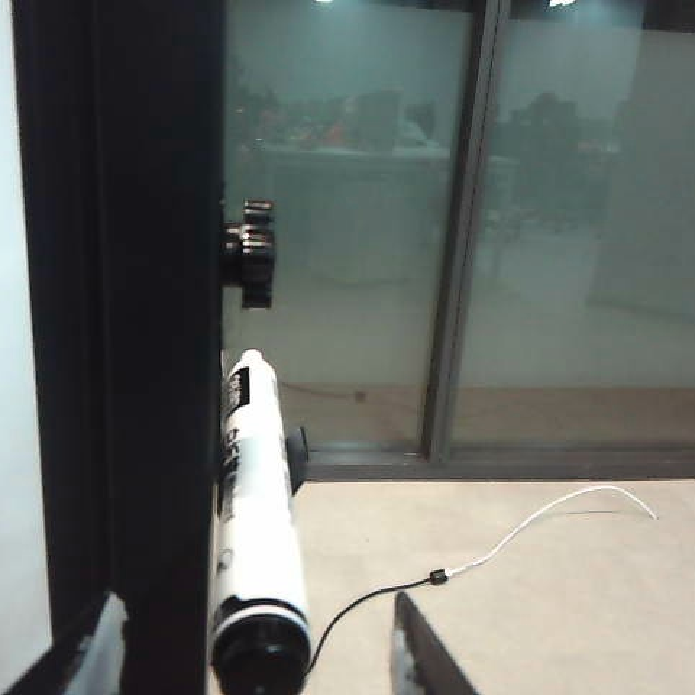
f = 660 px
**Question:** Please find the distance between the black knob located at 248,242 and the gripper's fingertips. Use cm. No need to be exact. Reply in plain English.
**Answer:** Right now, the black knob located at 248,242 is 7 centimetres from the gripper tips.

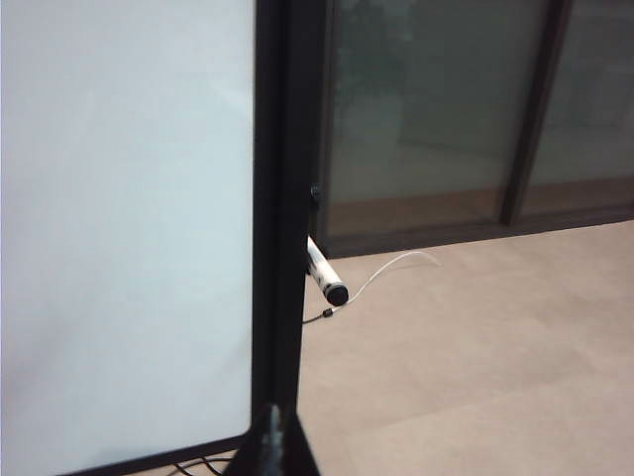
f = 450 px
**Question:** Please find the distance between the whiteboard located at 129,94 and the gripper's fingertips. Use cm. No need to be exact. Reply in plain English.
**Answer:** Right now, the whiteboard located at 129,94 is 22 centimetres from the gripper tips.

